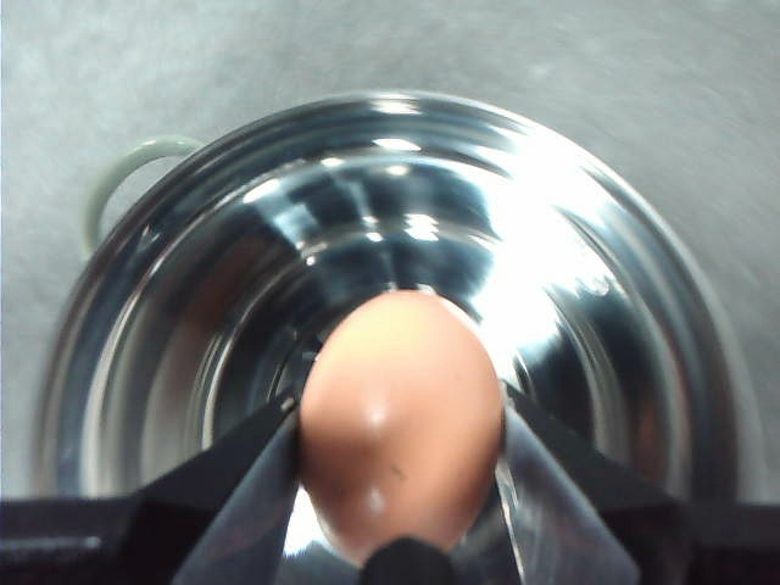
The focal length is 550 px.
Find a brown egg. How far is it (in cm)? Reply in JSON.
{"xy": [402, 413], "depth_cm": 10.3}
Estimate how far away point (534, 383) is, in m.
0.26
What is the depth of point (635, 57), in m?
0.36
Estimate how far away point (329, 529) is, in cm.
10.9
